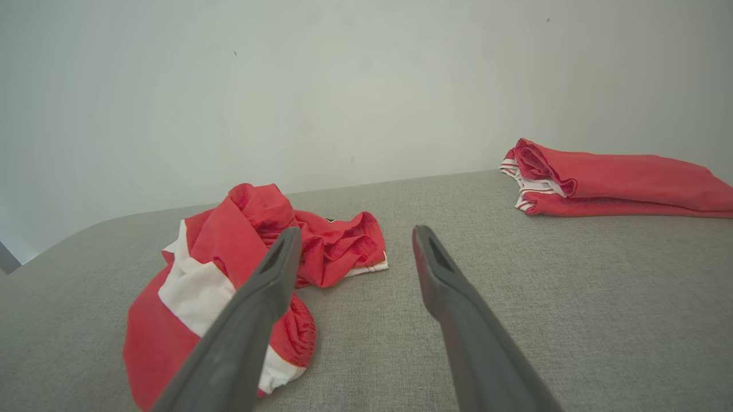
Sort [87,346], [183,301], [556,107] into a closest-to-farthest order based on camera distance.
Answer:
1. [183,301]
2. [87,346]
3. [556,107]

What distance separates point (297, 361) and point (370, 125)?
1.669ft

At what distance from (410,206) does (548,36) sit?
1.385 feet

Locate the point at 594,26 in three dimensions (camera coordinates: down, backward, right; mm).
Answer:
(-346, -460, 390)

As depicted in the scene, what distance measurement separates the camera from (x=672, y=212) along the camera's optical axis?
0.880ft

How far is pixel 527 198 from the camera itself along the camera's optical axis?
0.31m

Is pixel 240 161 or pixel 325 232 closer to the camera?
pixel 325 232

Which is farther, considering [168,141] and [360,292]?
[168,141]

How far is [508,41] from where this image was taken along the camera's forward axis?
490mm

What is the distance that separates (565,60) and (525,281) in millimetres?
490

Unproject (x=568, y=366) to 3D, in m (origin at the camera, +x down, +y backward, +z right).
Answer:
(0.087, -0.170, 0.125)

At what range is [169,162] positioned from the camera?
0.67 m

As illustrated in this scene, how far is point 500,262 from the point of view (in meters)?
0.25

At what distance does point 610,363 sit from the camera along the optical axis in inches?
6.53

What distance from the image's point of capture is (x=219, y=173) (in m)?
0.67

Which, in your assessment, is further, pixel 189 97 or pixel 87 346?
pixel 189 97

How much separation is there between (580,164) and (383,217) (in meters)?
0.24

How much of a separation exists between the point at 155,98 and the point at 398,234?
0.65m

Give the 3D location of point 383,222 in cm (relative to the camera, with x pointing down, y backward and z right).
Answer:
(-0.6, -33.4, 1.8)

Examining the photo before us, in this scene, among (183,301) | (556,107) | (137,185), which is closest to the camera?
(183,301)

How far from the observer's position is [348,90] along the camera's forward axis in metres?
0.56

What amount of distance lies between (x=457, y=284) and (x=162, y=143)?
31.27 inches

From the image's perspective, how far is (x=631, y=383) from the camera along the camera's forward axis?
0.15m
